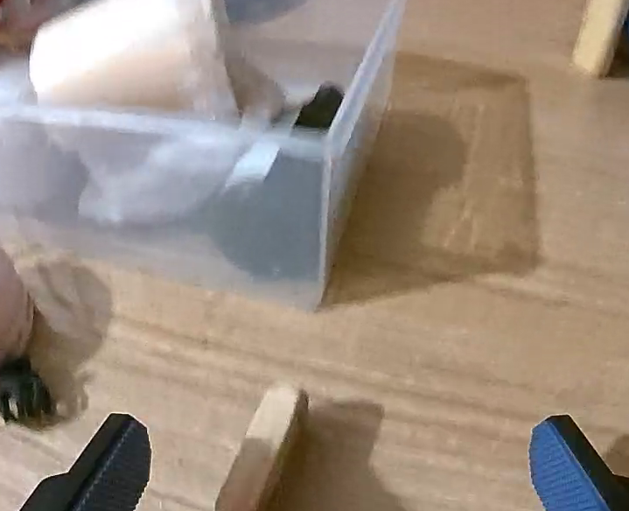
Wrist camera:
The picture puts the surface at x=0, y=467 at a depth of 14.5 centimetres.
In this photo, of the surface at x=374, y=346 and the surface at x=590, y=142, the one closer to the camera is the surface at x=374, y=346.
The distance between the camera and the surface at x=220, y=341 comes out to 18.0 centimetres.
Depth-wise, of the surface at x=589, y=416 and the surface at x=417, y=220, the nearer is the surface at x=589, y=416.
